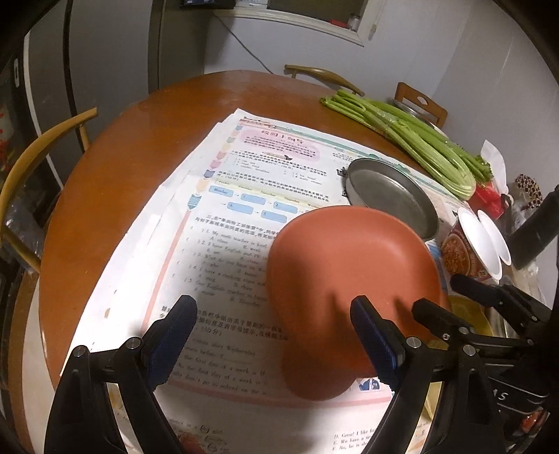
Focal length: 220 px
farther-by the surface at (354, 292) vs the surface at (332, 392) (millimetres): 45
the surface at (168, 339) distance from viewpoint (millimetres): 74
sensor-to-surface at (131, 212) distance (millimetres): 161
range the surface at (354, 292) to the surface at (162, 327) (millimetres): 138
